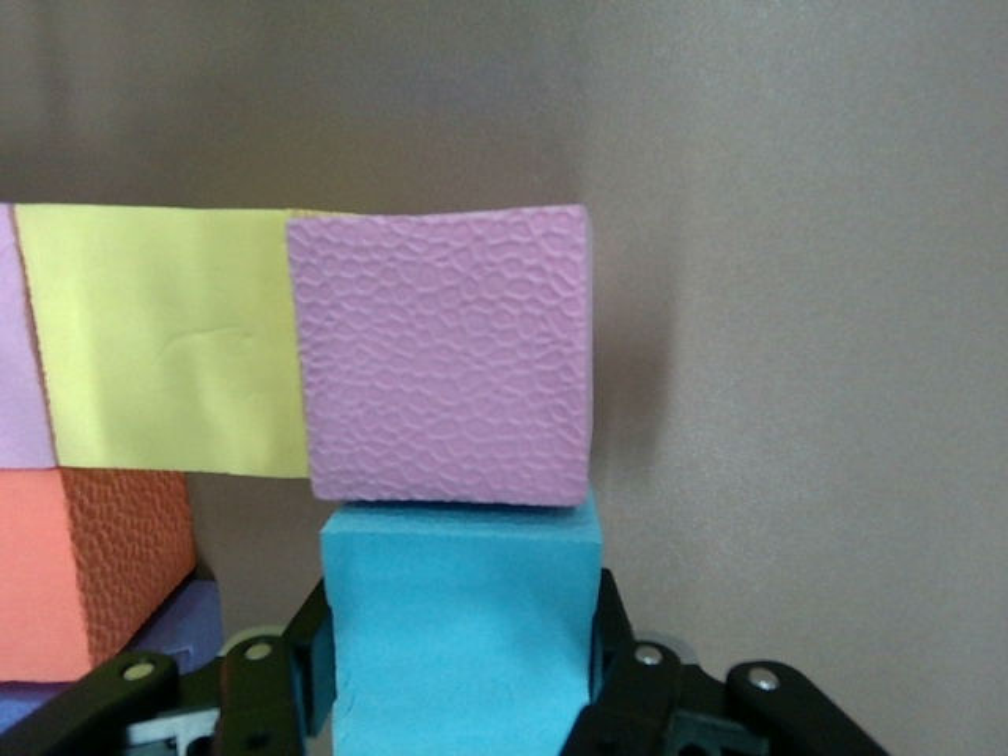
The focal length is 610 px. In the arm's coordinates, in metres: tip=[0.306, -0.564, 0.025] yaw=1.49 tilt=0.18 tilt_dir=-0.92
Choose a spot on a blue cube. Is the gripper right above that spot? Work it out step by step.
Blue cube: at (460, 622)
Where the gripper would land: (470, 615)
Gap right in the image ≈ 0.005 m
Gap up in the image ≈ 0.017 m
Image right, in the arm's axes = (cos(yaw), sin(yaw)) = (cos(1.49), sin(1.49)) = (0.081, 0.997)
Image up, in the arm's axes = (-sin(yaw), cos(yaw)) = (-0.997, 0.081)
Move = gap right * image right + gap up * image up = 0.005 * (0.081, 0.997) + 0.017 * (-0.997, 0.081) = (-0.017, 0.006) m
Target = tip + move = (0.306, -0.564) + (-0.017, 0.006) = (0.289, -0.558) m
Distance to move = sqrt((-0.017)^2 + 0.006^2) = 0.018 m
Lined up (within 0.02 m)? 0.018 < 0.02, so yes
